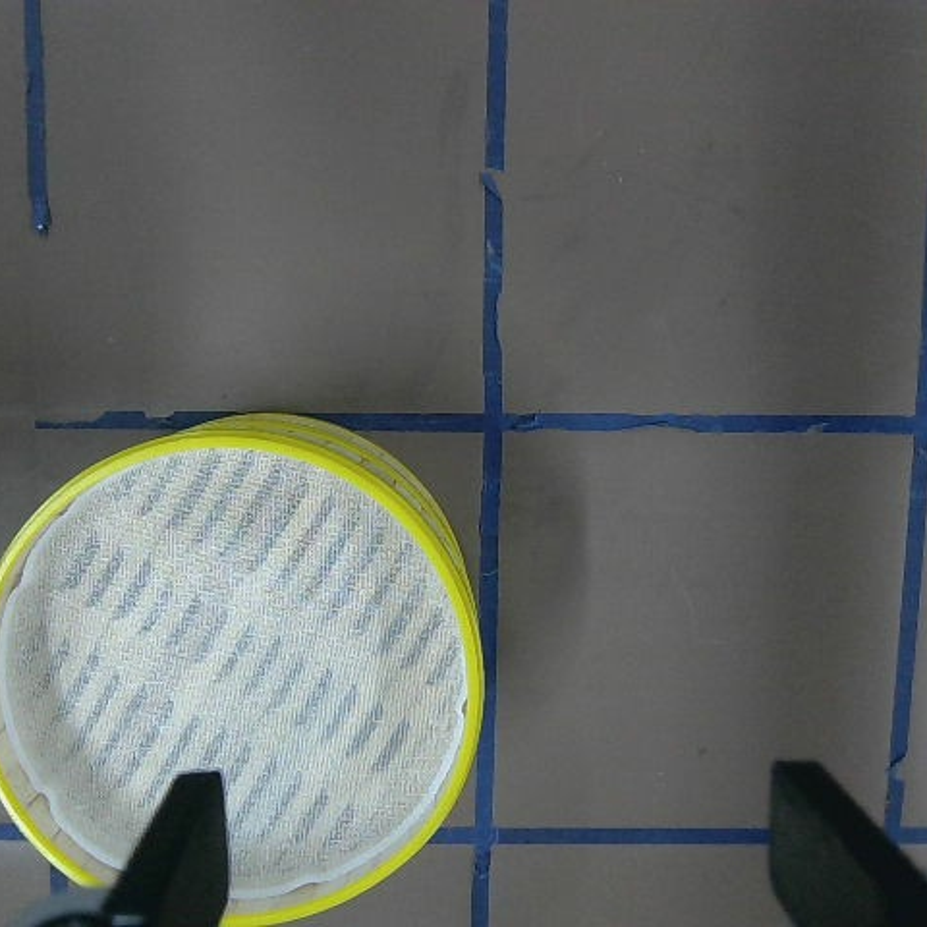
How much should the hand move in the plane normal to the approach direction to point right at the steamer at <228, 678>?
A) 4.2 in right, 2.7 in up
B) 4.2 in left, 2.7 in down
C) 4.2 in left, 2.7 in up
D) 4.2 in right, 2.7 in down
B
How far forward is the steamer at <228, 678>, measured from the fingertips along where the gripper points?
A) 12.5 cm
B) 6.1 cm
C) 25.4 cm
C
